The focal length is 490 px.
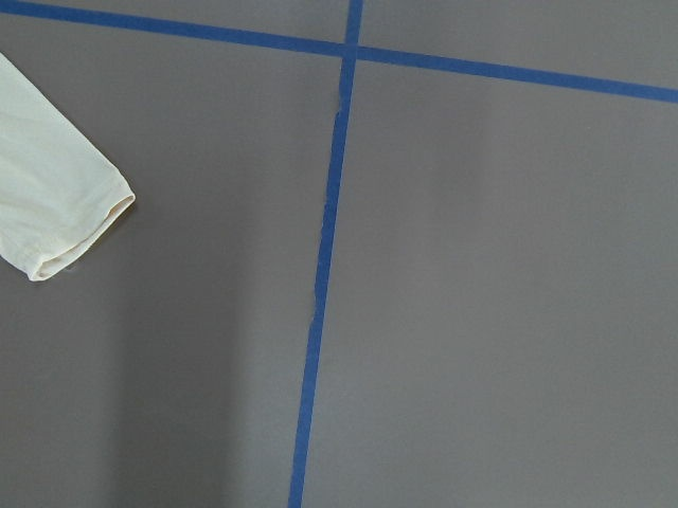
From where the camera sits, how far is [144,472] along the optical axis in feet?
1.190

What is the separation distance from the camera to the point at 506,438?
373 millimetres

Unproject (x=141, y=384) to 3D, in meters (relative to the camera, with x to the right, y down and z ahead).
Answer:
(-0.146, 0.098, 0.361)

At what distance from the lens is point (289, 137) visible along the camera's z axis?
36.0cm

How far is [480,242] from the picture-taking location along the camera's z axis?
0.368 metres

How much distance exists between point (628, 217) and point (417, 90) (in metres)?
0.187

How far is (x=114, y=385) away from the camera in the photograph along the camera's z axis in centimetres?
36.0

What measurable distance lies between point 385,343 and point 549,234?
0.488 ft

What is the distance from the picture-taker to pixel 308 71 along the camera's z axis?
1.178 ft

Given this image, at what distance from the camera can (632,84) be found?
0.369m

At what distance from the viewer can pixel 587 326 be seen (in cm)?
37.3

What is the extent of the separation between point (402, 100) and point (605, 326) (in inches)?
9.09

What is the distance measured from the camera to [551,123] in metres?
0.367

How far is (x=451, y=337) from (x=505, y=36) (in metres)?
0.228

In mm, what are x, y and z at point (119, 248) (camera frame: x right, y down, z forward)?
(-161, -3, 358)

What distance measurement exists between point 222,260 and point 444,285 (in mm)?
166

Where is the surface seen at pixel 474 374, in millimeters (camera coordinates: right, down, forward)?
(101, 92, 370)

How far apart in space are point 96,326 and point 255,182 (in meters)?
0.157
